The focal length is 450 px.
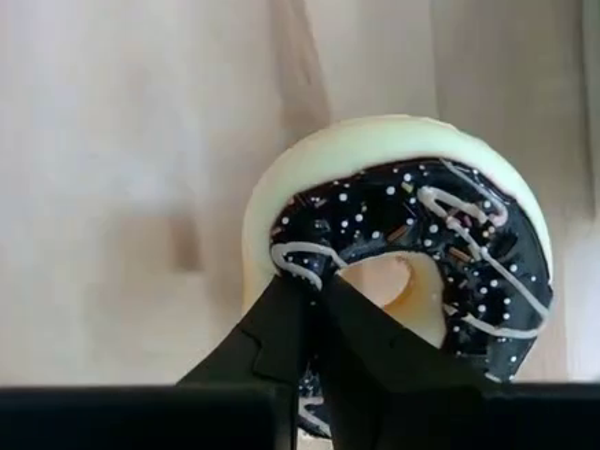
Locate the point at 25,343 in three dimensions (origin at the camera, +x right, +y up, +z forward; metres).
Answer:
(-0.097, -0.042, 0.152)

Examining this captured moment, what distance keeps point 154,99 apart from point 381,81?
78mm

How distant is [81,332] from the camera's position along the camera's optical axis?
0.503 feet

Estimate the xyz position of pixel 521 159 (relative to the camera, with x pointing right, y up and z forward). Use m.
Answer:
(0.079, 0.024, 0.164)

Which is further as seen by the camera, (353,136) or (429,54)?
(429,54)

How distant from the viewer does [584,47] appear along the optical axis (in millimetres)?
162

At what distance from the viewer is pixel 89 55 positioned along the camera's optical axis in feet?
0.473

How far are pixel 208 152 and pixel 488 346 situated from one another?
10.3 cm

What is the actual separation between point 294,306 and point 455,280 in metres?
0.042

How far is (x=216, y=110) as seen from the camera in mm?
151

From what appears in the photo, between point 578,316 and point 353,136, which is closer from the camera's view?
point 353,136

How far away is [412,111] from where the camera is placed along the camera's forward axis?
15.8 centimetres

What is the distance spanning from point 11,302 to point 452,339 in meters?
0.143

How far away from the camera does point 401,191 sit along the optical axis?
9.6 cm

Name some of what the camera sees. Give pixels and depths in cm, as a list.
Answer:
- chocolate-iced donut (398,251): 10.2 cm

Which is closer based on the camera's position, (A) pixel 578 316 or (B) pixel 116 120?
(B) pixel 116 120

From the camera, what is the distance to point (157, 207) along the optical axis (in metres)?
0.152

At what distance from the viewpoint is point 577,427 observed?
1.39 inches
